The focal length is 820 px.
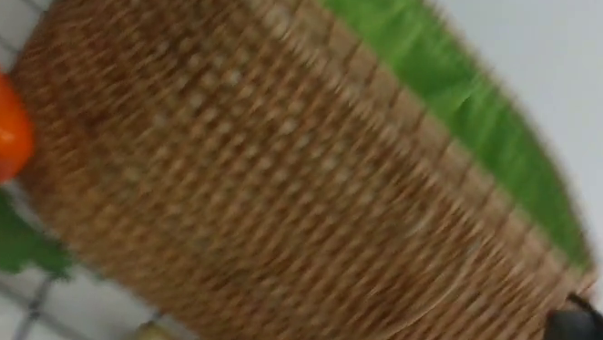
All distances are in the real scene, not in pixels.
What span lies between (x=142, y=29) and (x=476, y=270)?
167 mm

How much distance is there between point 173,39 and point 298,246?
9.6cm

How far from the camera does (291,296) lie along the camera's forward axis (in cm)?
34.6

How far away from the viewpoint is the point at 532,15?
2.578ft

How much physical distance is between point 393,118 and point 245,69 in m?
0.057

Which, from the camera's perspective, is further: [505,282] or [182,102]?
[505,282]

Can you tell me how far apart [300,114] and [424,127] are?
0.158 feet

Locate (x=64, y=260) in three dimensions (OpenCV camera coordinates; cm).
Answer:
(-8.5, 3.2, 30.3)

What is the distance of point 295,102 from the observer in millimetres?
290

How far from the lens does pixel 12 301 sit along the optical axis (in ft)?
0.903

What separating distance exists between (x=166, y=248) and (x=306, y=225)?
55mm

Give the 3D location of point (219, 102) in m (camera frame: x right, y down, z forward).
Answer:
(-0.028, -0.024, 0.289)

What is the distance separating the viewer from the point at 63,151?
1.035 feet

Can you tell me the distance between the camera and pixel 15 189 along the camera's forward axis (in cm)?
32.6

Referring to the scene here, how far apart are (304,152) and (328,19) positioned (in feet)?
0.169

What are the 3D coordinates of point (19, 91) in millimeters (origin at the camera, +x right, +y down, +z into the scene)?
(-112, -31, 337)

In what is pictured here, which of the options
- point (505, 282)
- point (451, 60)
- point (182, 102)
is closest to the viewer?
point (182, 102)

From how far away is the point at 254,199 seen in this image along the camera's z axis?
31.6 centimetres

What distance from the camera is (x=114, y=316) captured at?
11.94 inches

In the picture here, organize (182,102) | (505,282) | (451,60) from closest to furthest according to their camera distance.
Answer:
(182,102), (505,282), (451,60)

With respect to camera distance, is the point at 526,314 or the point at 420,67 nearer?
the point at 526,314

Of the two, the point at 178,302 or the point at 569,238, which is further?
the point at 569,238

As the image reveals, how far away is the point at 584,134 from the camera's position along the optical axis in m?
0.834
